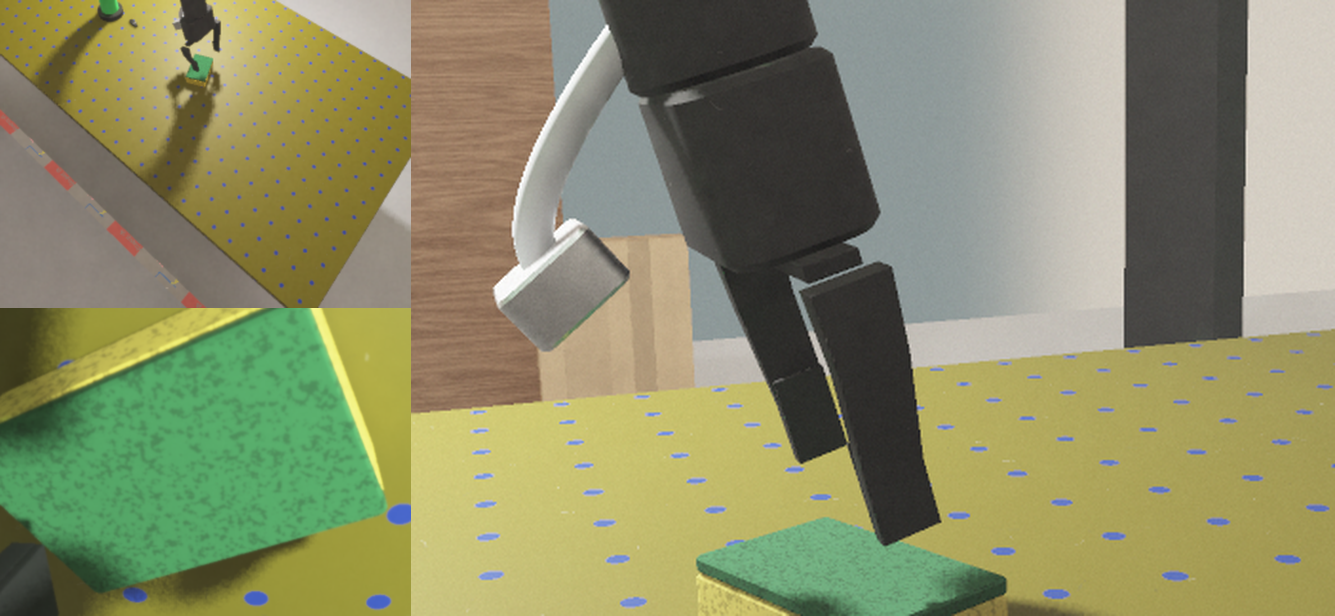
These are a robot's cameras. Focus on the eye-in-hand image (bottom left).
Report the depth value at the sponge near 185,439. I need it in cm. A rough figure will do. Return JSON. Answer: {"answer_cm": 12}
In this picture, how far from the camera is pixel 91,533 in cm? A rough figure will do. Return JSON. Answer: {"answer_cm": 14}
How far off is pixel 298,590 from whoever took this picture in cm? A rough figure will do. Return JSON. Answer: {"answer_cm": 20}
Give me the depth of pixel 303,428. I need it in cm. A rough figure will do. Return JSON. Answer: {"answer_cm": 11}
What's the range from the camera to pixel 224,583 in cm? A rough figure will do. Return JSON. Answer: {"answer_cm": 20}
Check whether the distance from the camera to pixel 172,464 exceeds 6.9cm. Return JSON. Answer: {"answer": true}
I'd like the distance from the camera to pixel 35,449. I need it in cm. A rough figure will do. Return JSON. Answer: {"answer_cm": 13}
